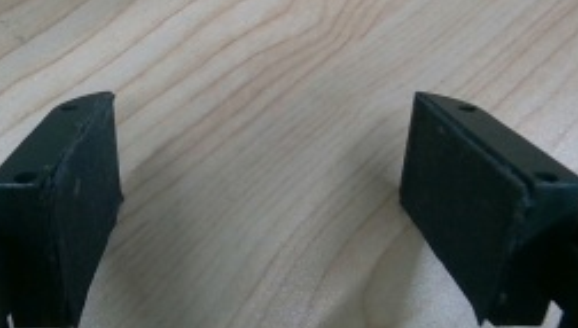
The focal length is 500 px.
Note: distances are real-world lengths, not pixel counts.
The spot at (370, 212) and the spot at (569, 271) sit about 4.5 centimetres from each other.
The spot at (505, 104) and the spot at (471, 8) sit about 2.9 centimetres from each other.
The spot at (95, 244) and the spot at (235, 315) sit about 3.2 centimetres from each other.
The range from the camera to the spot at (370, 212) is 10.9 centimetres.
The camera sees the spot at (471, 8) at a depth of 13.6 centimetres.
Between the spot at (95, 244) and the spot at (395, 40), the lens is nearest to the spot at (95, 244).
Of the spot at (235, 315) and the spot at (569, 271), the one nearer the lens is the spot at (569, 271).
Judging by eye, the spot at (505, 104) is 12.5 centimetres from the camera.
